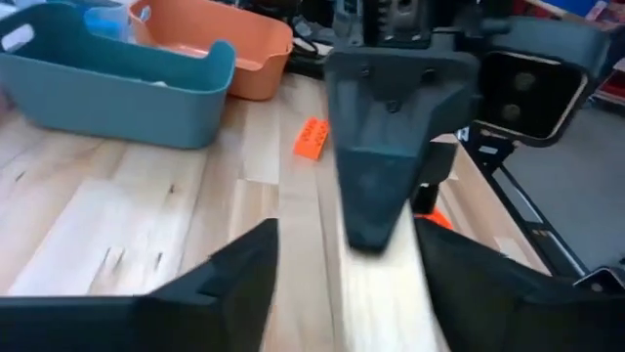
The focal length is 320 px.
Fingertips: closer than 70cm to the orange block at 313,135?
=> yes
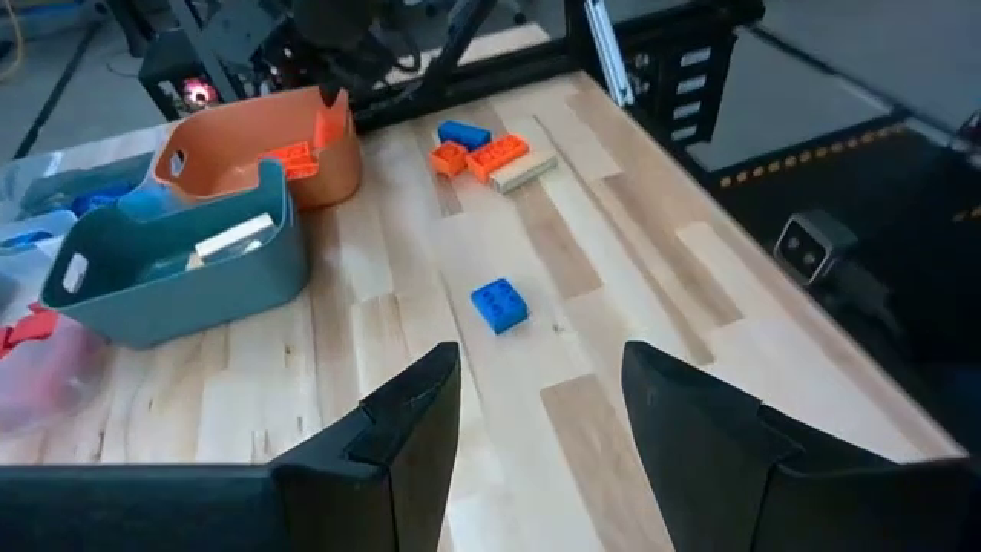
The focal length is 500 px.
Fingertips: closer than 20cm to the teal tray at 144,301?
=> no
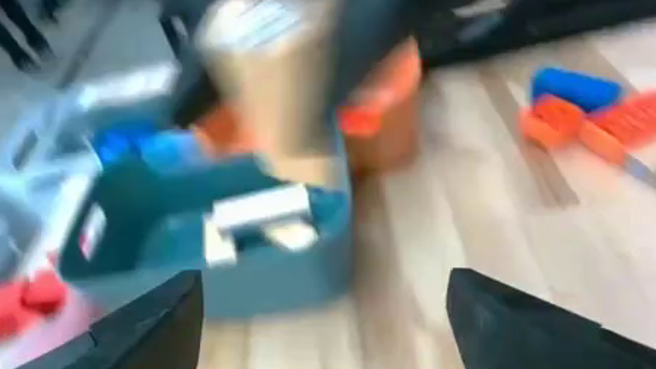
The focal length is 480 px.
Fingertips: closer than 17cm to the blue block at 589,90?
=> no
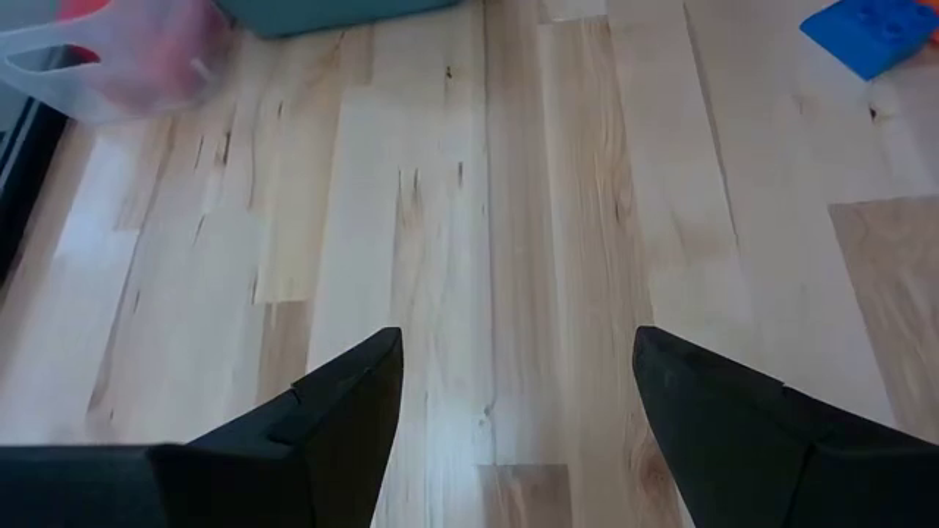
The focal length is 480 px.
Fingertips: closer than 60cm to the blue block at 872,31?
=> yes
